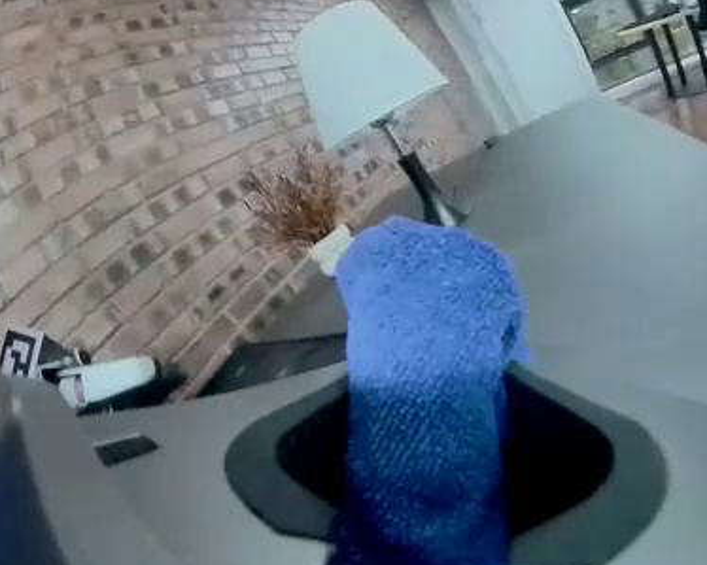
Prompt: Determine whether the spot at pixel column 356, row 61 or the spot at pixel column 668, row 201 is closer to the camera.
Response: The spot at pixel column 668, row 201 is the nearer one.

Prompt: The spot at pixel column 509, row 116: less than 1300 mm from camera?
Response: no

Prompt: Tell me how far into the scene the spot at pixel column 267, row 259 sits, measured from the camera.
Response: 823 mm, roughly.

